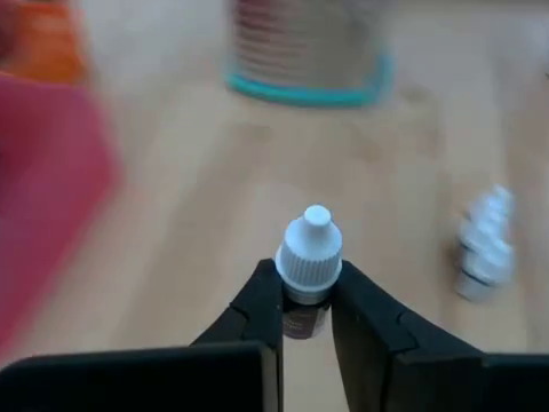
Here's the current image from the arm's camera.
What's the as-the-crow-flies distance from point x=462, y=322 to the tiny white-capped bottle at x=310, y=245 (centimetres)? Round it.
18cm
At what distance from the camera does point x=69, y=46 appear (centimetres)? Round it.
36cm
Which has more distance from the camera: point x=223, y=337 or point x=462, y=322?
point x=462, y=322
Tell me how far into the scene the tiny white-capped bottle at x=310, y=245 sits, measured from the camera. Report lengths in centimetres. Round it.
8cm
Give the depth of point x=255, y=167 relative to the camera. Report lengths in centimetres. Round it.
29cm
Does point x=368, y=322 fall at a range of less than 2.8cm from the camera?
nope
